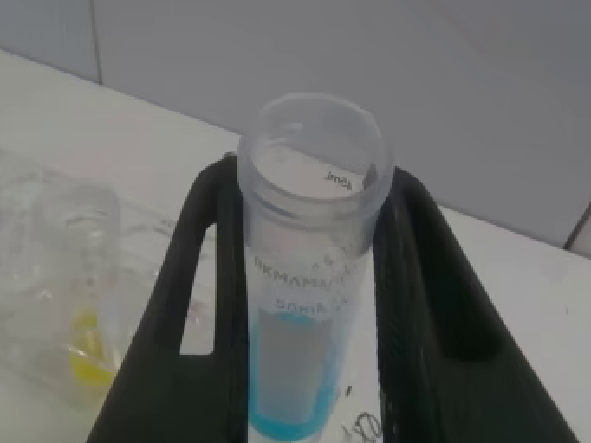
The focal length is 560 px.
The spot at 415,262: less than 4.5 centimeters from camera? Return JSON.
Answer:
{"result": false}
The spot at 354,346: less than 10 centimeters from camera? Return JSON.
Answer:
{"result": false}
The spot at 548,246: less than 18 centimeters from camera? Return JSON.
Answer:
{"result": false}
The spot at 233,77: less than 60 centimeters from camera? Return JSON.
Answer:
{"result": true}
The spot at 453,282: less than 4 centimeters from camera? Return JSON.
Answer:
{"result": false}
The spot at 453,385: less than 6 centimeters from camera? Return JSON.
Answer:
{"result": false}
